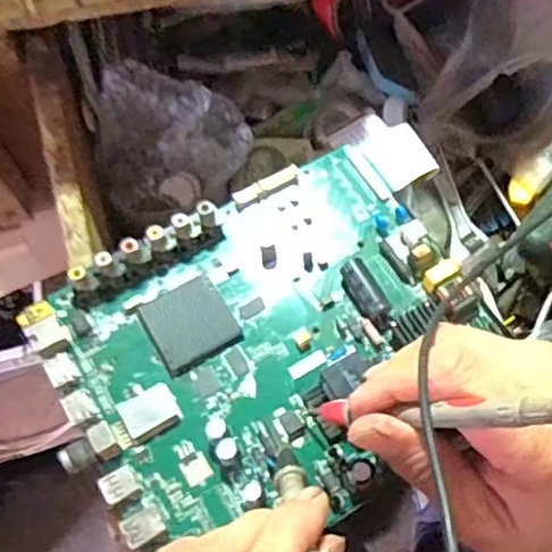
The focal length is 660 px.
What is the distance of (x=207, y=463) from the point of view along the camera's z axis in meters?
0.303

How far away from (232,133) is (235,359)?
156 mm

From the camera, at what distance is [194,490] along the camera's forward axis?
297mm

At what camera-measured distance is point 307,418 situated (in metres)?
0.308

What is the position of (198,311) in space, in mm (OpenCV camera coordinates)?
(-39, 18, 337)

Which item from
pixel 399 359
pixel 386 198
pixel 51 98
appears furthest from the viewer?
pixel 51 98

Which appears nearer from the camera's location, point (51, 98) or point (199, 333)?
point (199, 333)

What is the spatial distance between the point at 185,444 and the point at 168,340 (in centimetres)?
5.3

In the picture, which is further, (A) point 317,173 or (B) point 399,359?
(A) point 317,173

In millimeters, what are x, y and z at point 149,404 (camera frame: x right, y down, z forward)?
(-59, 61, 317)

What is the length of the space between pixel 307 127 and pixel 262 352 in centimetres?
19.7

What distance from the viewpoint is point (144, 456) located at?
1.006 feet

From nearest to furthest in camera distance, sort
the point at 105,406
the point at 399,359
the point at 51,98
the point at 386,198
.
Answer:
the point at 399,359 → the point at 105,406 → the point at 386,198 → the point at 51,98

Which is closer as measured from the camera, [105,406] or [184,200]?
[105,406]

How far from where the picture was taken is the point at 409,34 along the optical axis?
0.458 metres

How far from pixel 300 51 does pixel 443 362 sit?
300mm

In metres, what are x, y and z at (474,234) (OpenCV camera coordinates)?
(0.137, -0.029, 0.444)

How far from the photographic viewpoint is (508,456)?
0.222 meters

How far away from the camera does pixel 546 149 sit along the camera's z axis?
17.25 inches

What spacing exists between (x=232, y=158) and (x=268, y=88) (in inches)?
2.46

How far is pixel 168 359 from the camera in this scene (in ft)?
1.069

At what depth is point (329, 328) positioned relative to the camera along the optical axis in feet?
1.079

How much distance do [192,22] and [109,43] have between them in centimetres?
5.9
